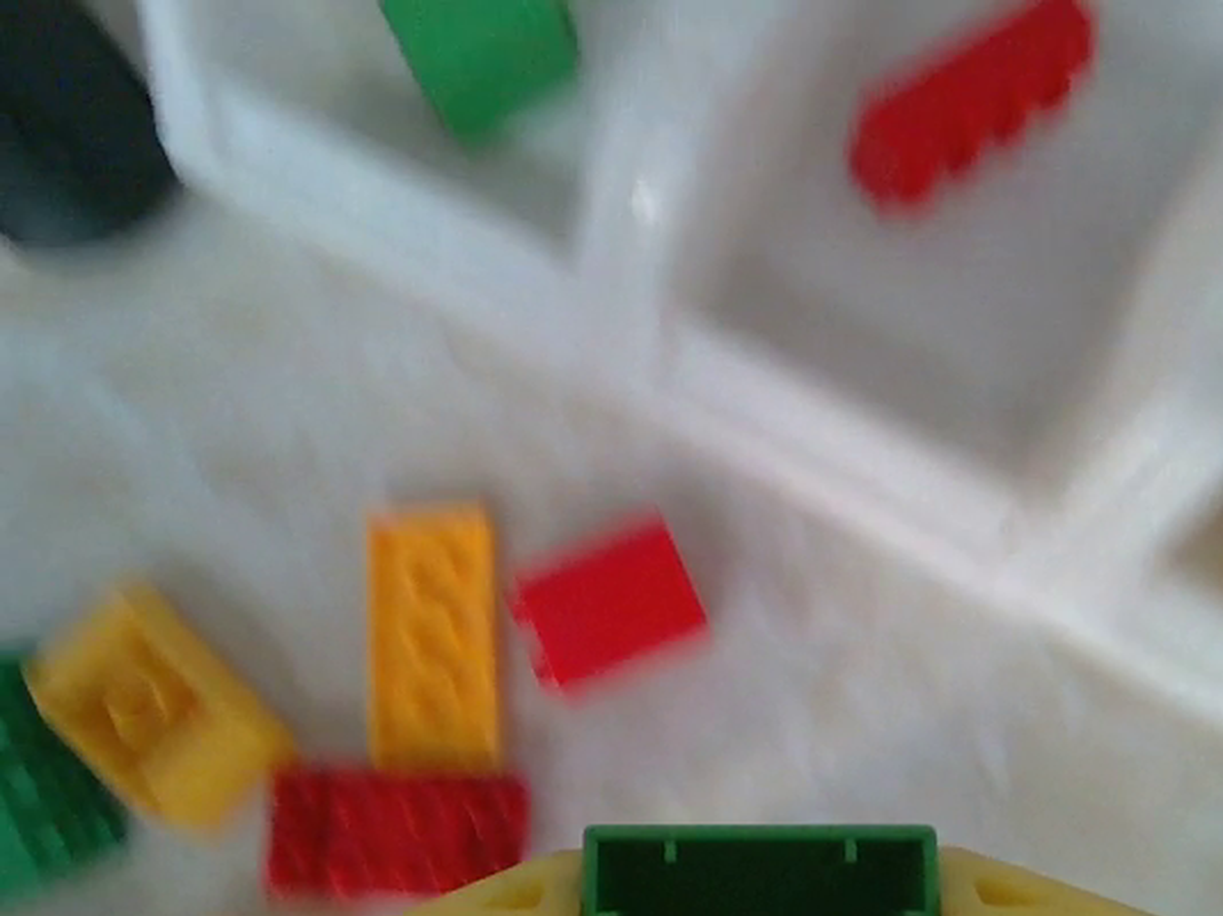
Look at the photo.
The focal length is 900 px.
- Sorting the red lego near (924, 127) and the yellow-orange lego near (133, 692) by pixel x in ascending order, which comes first, the red lego near (924, 127) or the yellow-orange lego near (133, 692)?
(A) the yellow-orange lego
(B) the red lego
- A
- If the camera swivels sideways, in which direction, left or right, is the yellow-orange lego near (133, 692) lost before it is ever centred?
(A) right
(B) left
- A
- Trimming the image from the top edge downward, which of the yellow-orange lego near (133, 692) or the red lego near (924, 127) stays visible longer?
(A) the red lego
(B) the yellow-orange lego
- B
- Sweeping your gaze up the frame from its lower edge, which would you notice first, the yellow-orange lego near (133, 692) or the red lego near (924, 127)?
(A) the red lego
(B) the yellow-orange lego
- B
- Suppose the red lego near (924, 127) moved straight down the image without any sideways drift. Would it end up in the right half of the frame?
(A) yes
(B) no
- A
